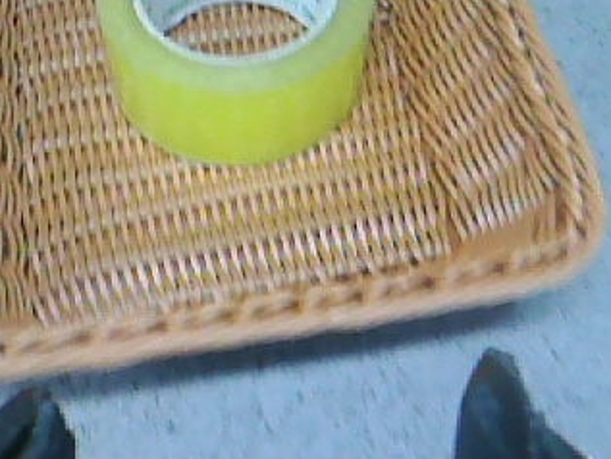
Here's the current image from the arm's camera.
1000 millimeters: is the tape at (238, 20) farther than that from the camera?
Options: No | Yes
No

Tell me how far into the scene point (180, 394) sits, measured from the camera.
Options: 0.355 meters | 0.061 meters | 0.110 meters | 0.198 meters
0.355 meters

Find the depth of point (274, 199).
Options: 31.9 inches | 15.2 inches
15.2 inches

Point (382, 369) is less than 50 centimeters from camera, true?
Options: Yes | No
Yes

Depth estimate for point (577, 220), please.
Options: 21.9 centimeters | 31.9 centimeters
31.9 centimeters

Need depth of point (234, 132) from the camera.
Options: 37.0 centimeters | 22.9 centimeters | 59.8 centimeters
37.0 centimeters

